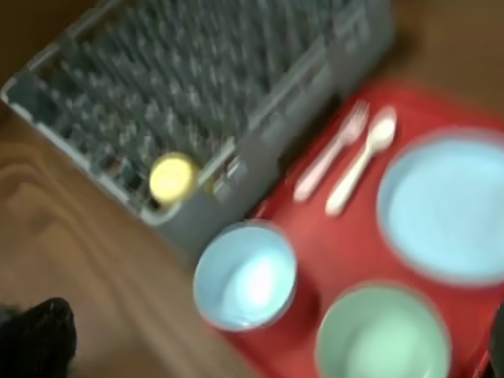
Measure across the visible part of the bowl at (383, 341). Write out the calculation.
Physical size ≈ 12.2 cm
Edge pixels: (316, 343), (449, 343)
Size in the image = 449 - 316 = 133 px
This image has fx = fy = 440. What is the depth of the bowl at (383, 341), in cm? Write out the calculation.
Distance from the camera = focal length * physical size / size in the image = 440 * 12.2 / 133 = 40.4 cm
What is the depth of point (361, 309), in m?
0.44
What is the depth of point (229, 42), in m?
0.75
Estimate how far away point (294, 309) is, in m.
0.49
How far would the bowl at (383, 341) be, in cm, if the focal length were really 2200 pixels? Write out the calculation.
Distance from the camera = focal length * physical size / size in the image = 2200 * 12.2 / 133 = 201.8 cm
